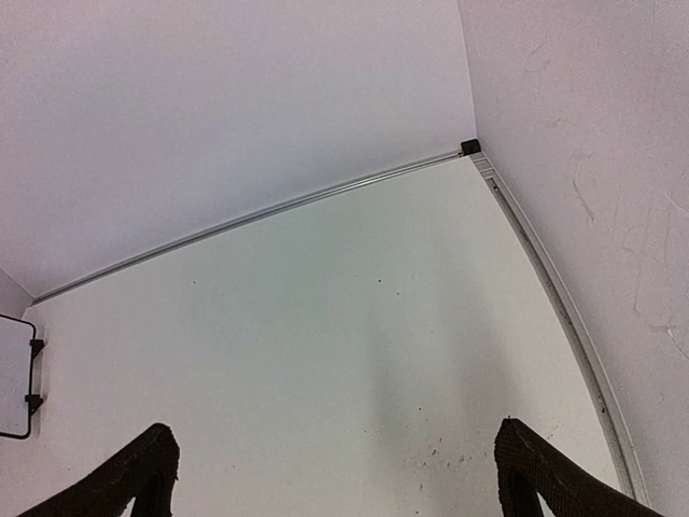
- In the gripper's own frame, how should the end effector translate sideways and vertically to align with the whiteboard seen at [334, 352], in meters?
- To center the whiteboard seen at [334, 352] on the tool axis, the gripper moves 0.004 meters left and 0.181 meters down.
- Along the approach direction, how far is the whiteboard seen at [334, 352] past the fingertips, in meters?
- The axial distance from the jaws to the whiteboard seen at [334, 352] is 0.251 meters.
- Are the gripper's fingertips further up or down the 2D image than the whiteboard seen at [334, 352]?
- In the 2D image, the gripper's fingertips appear further down.
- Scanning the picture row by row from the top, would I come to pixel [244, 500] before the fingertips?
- No.
